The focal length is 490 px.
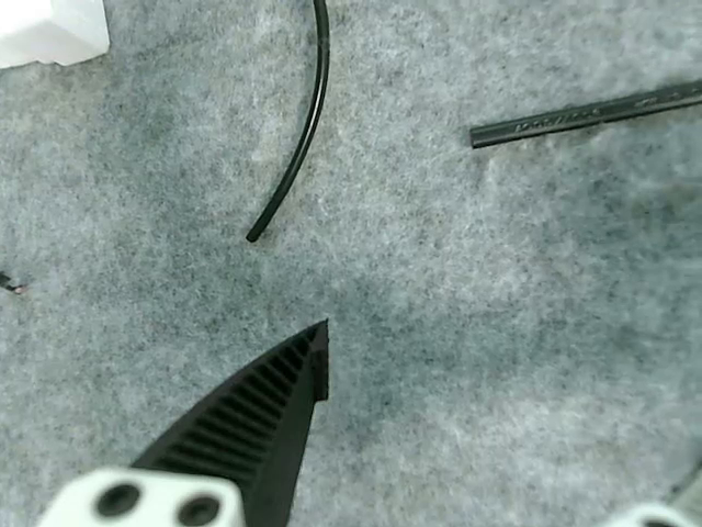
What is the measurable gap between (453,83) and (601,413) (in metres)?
0.09

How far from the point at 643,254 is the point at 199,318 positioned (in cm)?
12.6

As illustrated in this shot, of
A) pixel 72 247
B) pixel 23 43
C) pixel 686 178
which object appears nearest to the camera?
pixel 686 178

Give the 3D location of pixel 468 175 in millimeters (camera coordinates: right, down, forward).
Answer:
(31, -24, 132)

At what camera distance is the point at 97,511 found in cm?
7.0

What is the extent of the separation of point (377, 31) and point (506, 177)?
0.06 metres

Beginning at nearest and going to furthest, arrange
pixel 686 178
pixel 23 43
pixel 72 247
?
pixel 686 178 < pixel 23 43 < pixel 72 247

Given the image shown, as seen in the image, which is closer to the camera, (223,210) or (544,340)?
(544,340)

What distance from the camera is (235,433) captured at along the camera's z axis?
93 millimetres

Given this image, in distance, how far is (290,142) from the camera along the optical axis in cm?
14.8

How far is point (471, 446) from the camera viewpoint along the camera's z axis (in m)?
0.13

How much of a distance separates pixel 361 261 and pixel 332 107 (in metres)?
0.05

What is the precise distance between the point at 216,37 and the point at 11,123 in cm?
8.8

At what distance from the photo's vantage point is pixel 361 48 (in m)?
0.14

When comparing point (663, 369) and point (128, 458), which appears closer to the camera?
point (663, 369)

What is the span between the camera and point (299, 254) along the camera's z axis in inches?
5.77

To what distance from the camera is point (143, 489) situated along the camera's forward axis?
0.07m

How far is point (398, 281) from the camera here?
0.14m

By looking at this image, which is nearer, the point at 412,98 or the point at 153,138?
the point at 412,98

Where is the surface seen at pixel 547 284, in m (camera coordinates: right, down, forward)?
(0.050, 0.005, 0.126)

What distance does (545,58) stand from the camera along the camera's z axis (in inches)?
4.98

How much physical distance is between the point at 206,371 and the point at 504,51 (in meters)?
0.13

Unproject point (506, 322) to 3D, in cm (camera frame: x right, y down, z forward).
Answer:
(4.0, 1.5, 12.9)
